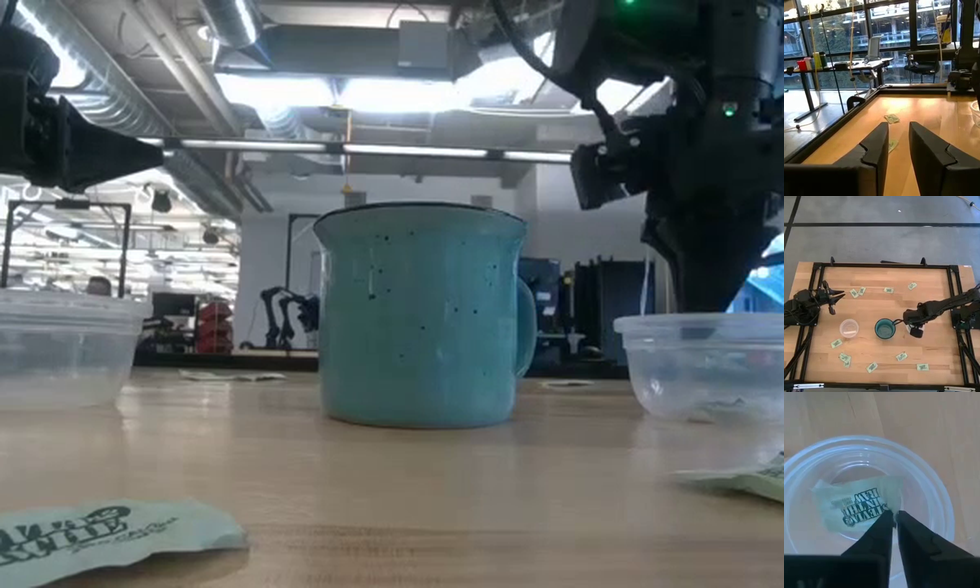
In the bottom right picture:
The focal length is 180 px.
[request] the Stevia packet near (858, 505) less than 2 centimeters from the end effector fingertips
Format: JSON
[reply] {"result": false}
